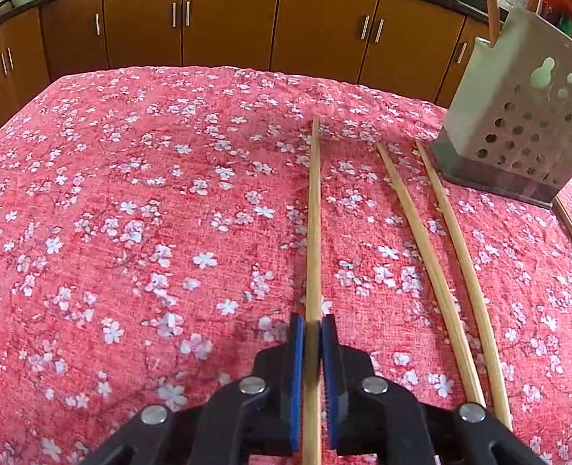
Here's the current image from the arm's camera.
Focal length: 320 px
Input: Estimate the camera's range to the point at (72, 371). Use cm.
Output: 10.3 centimeters.
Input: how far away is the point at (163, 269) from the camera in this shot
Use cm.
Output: 14.2 centimeters.
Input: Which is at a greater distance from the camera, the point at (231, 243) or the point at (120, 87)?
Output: The point at (120, 87).
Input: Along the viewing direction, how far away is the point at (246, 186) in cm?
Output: 18.5 centimeters.
